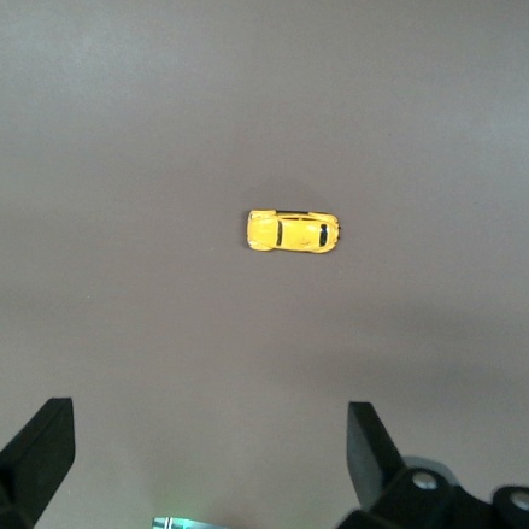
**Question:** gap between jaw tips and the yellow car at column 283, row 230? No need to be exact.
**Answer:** Approx. 0.38m.

